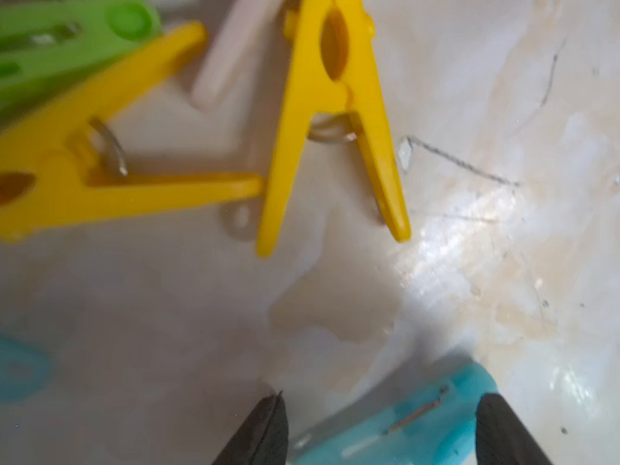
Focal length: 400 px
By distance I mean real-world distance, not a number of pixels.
The Euclidean distance from the point at <247, 374> to the point at <558, 69> measures 4.1 in.
Between the point at <247, 374> and the point at <517, 436>, the greater distance from the camera belongs to the point at <247, 374>.
The point at <265, 33> is at a depth of 3.3 in.
Between the point at <376, 59> and the point at <265, 33>, the distance is 1.0 in.
The range from the camera to the point at <558, 69> is 3.6 in.
